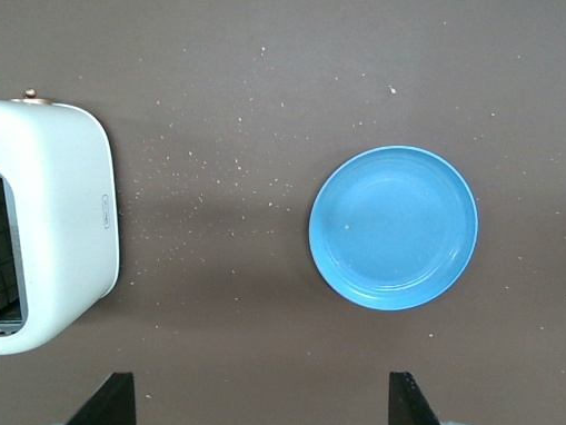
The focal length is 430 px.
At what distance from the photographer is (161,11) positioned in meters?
0.48

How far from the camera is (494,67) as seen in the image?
48.8 centimetres

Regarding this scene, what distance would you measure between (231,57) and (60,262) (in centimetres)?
27.9

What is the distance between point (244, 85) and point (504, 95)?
30.1cm

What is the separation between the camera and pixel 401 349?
1.822ft

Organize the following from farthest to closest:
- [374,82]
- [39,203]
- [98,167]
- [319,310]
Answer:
1. [319,310]
2. [374,82]
3. [98,167]
4. [39,203]

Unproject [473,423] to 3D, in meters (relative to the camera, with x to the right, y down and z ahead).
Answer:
(0.261, 0.289, 0.577)

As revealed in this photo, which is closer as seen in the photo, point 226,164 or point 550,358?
point 226,164

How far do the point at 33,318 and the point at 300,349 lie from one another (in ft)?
1.03

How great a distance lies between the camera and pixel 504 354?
557 mm

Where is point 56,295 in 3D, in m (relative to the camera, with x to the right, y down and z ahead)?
(-0.199, 0.073, 0.378)

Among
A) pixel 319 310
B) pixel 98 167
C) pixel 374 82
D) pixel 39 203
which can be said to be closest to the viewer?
pixel 39 203

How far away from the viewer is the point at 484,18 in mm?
478

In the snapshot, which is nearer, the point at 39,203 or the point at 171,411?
the point at 39,203

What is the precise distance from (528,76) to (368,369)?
409 millimetres

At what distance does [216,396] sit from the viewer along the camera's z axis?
567 mm

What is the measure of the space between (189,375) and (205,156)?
0.937ft

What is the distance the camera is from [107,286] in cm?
50.2

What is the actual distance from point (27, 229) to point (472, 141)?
46.9cm

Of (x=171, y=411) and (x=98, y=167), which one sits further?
(x=171, y=411)

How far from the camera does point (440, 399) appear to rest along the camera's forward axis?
22.42 inches

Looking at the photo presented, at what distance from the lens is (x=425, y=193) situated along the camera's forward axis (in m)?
0.51

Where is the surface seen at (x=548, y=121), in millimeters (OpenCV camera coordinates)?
(314, -107, 500)
